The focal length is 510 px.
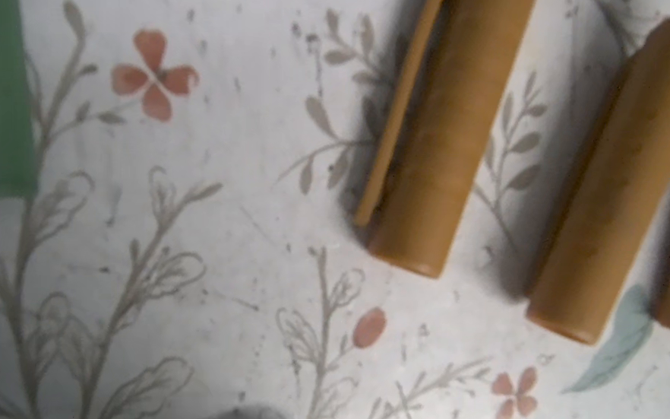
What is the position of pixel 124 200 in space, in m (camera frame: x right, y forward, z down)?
(-0.034, 0.079, -0.001)

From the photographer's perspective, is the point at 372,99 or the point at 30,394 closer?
the point at 30,394

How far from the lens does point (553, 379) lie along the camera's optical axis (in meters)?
0.114

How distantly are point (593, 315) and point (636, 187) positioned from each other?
0.073ft

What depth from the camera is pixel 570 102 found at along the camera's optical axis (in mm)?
112

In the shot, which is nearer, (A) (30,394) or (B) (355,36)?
(A) (30,394)

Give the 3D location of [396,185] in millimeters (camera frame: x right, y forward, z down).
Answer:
(10, 90, -3)

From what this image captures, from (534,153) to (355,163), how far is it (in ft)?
0.126

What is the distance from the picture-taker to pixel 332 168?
92mm

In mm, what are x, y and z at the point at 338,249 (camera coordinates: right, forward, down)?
(0, 93, 7)

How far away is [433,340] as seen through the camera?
10.2cm

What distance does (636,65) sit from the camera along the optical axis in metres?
0.106

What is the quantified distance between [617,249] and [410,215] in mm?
39

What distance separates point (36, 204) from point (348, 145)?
0.052 m

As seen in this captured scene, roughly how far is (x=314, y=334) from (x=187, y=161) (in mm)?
36

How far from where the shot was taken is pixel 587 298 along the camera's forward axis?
97mm

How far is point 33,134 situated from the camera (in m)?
0.067

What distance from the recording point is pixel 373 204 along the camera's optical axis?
3.54 inches

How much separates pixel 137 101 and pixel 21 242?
27 millimetres

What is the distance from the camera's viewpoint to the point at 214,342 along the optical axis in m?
0.085
